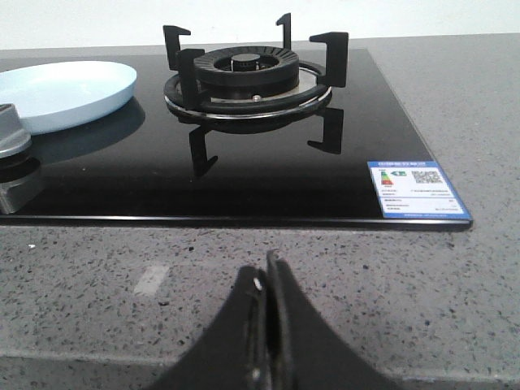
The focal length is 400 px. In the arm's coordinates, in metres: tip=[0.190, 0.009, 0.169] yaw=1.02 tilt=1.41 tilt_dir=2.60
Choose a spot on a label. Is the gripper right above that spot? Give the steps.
Label: pixel (416, 189)
Going straight down, the gripper lands: below the image
Gap right in the image: about 0.091 m
Gap up in the image: about 0.129 m
Image right, in the arm's axes = (cos(yaw), sin(yaw)) = (cos(1.02), sin(1.02)) = (0.523, 0.852)
Image up, in the arm's axes = (-sin(yaw), cos(yaw)) = (-0.852, 0.523)
Move = gap right * image right + gap up * image up = 0.091 * (0.523, 0.852) + 0.129 * (-0.852, 0.523) = (-0.062, 0.145) m
Target = tip + move = (0.190, 0.009) + (-0.062, 0.145) = (0.128, 0.154) m
Length of the move = sqrt((-0.062)^2 + 0.145^2) = 0.158 m
Lined up (within 0.02 m)? 0.158 >= 0.02, so no
